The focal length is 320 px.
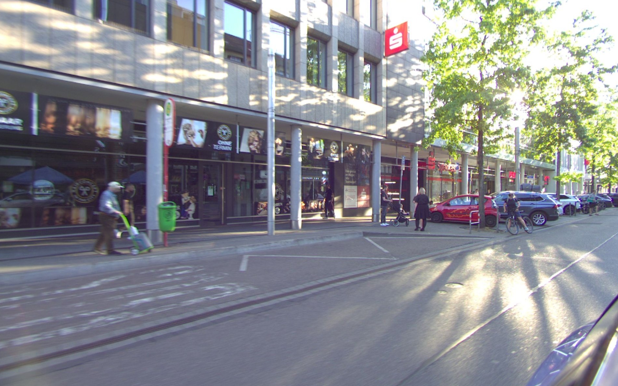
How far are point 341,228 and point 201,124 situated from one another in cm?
590

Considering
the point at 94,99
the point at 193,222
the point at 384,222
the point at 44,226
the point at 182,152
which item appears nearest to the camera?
the point at 94,99

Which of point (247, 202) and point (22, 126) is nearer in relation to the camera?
point (22, 126)

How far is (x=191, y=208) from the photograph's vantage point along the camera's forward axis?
12.8m

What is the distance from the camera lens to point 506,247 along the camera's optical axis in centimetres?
938

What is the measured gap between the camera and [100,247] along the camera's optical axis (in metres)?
7.13

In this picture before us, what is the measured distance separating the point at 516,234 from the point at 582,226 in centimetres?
526

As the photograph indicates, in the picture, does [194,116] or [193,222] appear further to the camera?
[193,222]

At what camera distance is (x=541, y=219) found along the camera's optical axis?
1653 centimetres

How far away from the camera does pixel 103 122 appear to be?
26.5 ft

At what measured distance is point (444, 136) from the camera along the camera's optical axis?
1603 cm

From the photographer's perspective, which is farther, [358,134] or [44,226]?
[358,134]

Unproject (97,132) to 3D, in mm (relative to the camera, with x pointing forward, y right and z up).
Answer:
(7987, -5298, 1446)

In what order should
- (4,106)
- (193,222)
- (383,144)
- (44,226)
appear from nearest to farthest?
(4,106) < (44,226) < (193,222) < (383,144)

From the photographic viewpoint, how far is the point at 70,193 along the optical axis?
10.1 metres

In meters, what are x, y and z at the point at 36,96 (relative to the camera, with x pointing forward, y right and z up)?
(7.20, -6.16, 2.10)

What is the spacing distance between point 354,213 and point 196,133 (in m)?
11.4

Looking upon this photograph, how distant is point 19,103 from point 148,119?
8.70ft

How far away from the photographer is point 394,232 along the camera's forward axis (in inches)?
453

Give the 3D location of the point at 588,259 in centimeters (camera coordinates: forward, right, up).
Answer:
(751, 634, -145)

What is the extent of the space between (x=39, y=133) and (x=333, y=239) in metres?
7.98

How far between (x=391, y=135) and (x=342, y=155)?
11.0 feet

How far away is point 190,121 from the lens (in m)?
9.57
